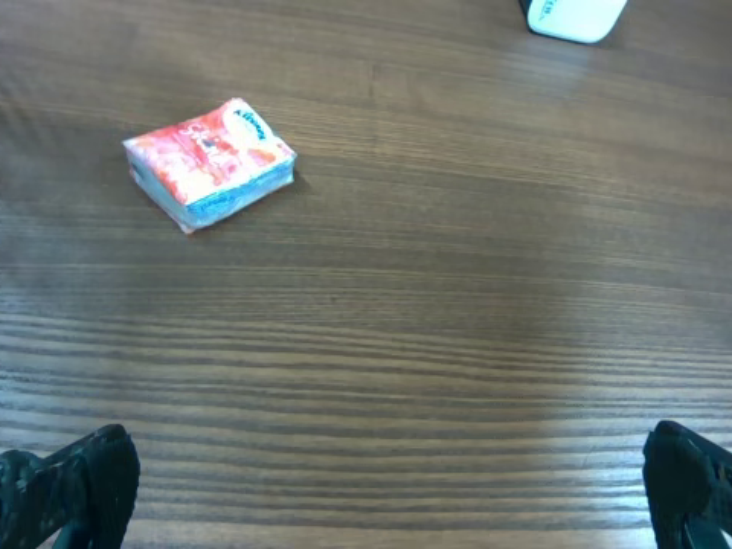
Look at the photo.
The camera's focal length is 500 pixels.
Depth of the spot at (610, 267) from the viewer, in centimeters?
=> About 31.8 centimeters.
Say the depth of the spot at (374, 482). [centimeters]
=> About 22.1 centimeters.
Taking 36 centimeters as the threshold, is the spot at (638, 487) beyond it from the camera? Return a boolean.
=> False
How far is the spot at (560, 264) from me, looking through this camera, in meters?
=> About 0.310 meters.
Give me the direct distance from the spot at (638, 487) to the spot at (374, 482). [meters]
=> About 0.139 meters.
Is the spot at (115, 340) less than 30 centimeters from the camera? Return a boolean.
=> True
